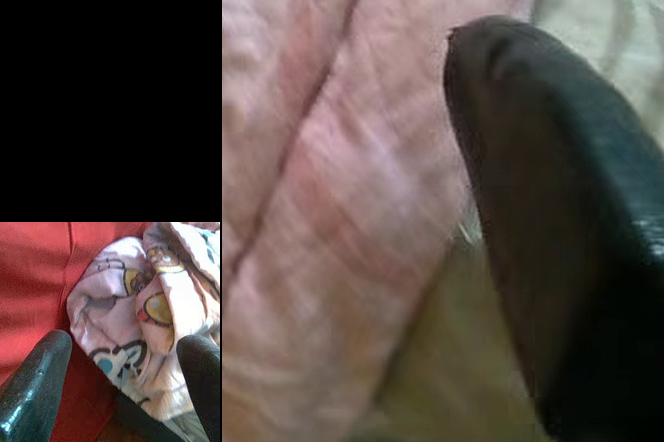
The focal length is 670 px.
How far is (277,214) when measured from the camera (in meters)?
0.163

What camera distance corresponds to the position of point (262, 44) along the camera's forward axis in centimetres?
16.3

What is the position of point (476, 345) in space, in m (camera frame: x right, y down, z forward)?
(0.008, 0.033, 0.186)

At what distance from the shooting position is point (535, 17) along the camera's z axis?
181 mm

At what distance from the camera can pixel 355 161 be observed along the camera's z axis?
0.163m

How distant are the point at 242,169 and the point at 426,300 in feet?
0.194

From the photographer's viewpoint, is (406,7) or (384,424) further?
(384,424)

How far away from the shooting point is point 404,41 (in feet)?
0.546

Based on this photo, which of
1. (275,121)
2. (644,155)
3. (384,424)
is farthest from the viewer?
(384,424)

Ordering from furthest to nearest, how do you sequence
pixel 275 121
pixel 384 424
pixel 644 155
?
pixel 384 424
pixel 275 121
pixel 644 155

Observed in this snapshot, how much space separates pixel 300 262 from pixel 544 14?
0.094m

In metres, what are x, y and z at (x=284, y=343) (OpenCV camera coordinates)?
(-0.041, 0.031, 0.167)

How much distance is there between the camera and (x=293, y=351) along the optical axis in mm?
168

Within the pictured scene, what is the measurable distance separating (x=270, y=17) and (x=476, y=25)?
0.083 meters

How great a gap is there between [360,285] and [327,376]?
2.6 centimetres

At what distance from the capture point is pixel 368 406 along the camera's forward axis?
0.190m

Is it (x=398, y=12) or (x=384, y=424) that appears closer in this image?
(x=398, y=12)

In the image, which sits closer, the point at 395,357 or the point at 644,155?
the point at 644,155

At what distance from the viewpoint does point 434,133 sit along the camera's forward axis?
0.543 feet

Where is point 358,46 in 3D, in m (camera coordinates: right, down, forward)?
(-0.022, -0.044, 0.165)

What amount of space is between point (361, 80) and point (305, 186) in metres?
0.030

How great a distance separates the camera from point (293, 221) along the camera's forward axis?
16.3cm

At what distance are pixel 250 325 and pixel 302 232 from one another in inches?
1.08
